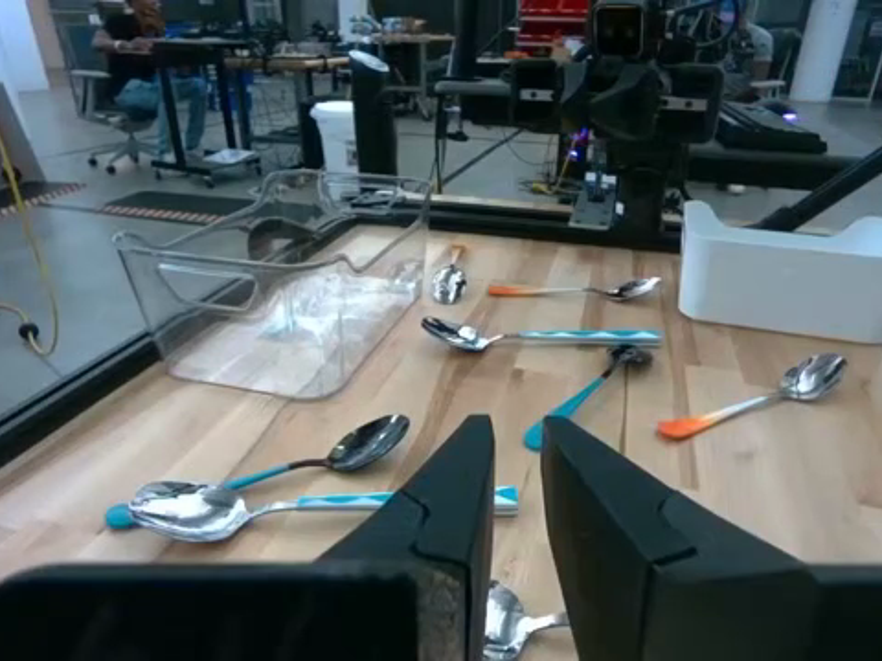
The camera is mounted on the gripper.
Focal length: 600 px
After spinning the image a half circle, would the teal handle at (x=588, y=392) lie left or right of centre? left
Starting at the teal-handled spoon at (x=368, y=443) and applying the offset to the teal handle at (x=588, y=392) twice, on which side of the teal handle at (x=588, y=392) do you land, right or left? right
